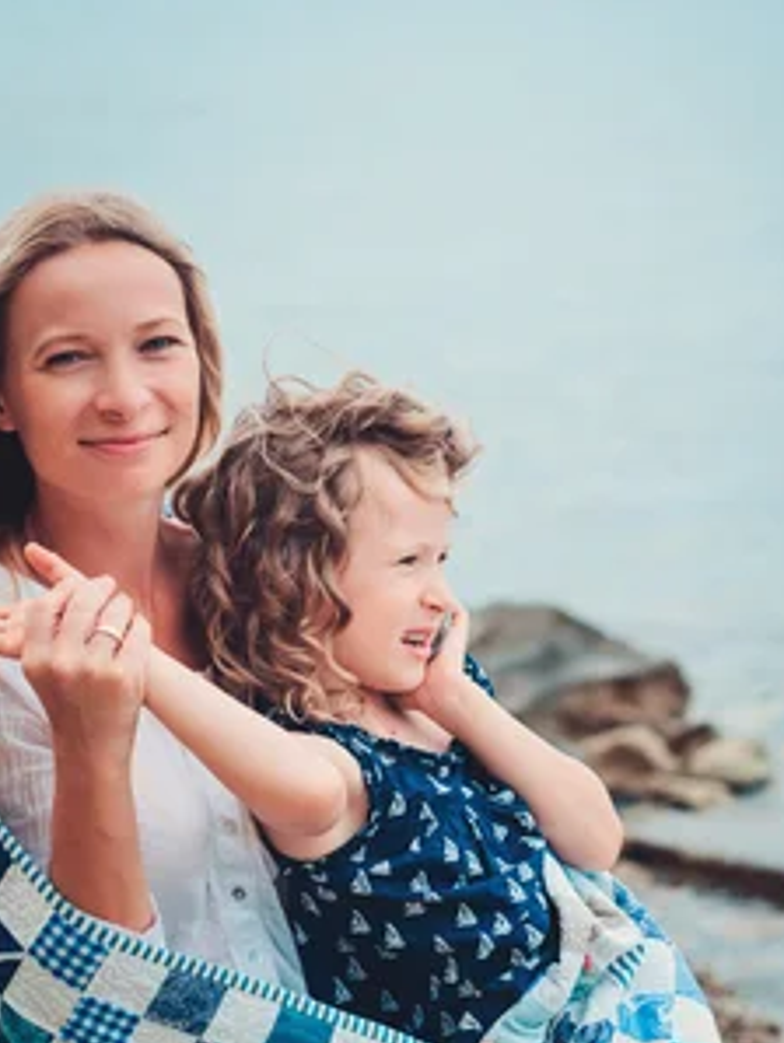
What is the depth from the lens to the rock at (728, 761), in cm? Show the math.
Opposite edges: (684, 754), (772, 776)
Actual span parallel to the image plane ≈ 33.8 cm
Span in the image = √((772 − 684)² + (776 − 754)²) = 91 px
Focal length ≈ 3180 px
Depth = focal length × actual span / span in the image = 3180 × 33.8 / 91 = 1181.1 cm
